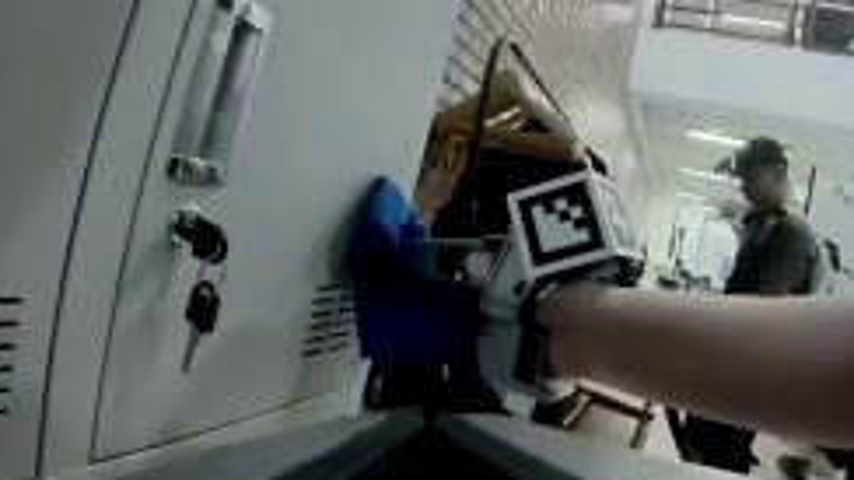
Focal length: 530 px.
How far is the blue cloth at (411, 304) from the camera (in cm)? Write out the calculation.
Real size ≈ 13.3 cm
Edges: (411, 204), (411, 362)
Size in the image = 362 − 204 = 158 px
Depth = focal length × real size ÷ size in the image = 530 × 13.3 ÷ 158 = 44.6 cm
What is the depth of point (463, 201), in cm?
114.8
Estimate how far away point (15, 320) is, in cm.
19.7
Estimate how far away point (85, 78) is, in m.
0.212
